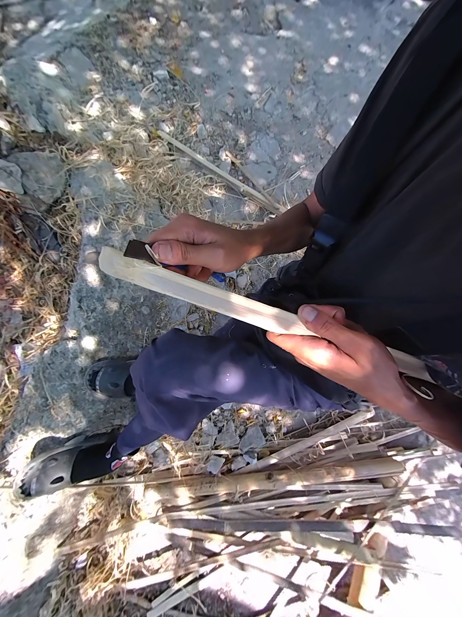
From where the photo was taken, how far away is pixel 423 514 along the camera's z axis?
2.562ft

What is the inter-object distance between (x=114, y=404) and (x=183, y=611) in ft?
2.46

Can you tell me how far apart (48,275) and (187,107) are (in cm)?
111.2

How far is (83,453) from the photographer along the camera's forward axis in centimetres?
70.1

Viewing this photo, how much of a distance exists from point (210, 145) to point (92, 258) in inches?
32.22

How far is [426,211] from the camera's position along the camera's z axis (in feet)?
0.66

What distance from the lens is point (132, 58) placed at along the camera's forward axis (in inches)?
44.88

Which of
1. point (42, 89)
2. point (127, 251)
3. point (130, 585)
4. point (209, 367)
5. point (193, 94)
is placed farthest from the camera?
point (193, 94)

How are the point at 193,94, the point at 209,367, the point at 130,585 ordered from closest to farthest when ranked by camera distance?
1. the point at 209,367
2. the point at 130,585
3. the point at 193,94

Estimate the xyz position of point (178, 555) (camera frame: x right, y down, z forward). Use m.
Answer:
(-0.193, 0.907, 0.754)

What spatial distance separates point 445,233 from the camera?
19.0cm

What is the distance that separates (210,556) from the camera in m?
0.74

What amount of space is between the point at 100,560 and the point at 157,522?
236 millimetres

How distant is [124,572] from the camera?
0.72 metres

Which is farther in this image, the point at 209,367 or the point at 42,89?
the point at 42,89

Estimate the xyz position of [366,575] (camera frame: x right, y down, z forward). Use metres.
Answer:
(0.435, 0.859, 0.659)

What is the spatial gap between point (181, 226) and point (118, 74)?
1588 mm

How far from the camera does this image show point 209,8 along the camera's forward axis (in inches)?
51.49

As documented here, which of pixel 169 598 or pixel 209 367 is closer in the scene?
pixel 209 367

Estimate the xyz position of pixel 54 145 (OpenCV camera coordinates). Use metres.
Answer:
(-0.741, -0.683, 0.861)

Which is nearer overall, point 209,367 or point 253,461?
point 209,367

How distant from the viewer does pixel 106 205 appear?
2.717 ft

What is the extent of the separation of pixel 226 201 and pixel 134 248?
947 mm
